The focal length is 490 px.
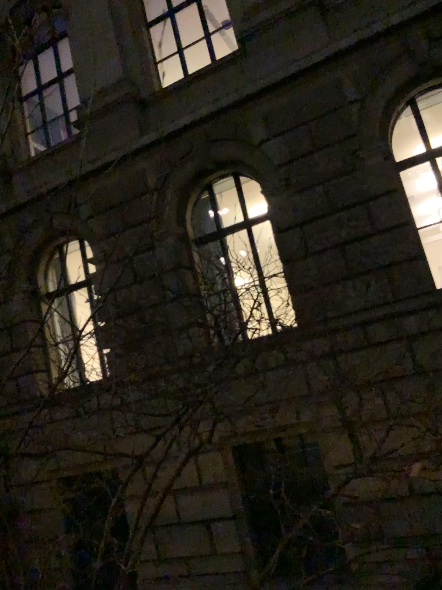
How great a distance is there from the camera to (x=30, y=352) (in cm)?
111

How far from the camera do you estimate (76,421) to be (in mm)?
1237

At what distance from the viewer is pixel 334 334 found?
115cm

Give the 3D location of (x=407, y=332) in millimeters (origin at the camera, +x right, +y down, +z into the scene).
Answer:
(543, 125, 1426)

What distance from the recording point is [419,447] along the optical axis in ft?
3.97

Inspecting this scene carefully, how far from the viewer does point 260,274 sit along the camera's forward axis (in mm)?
1124

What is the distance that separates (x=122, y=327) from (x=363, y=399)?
841mm

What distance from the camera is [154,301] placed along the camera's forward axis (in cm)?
125

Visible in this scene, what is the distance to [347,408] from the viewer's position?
5.22 feet

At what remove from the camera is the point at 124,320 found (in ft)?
3.96

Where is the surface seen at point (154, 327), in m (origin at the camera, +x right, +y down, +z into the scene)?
(-0.17, 0.10, 1.25)

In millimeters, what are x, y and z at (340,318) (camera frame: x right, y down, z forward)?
(322, 78, 1313)

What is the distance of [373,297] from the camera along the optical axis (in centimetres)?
154

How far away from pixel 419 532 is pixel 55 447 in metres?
1.45
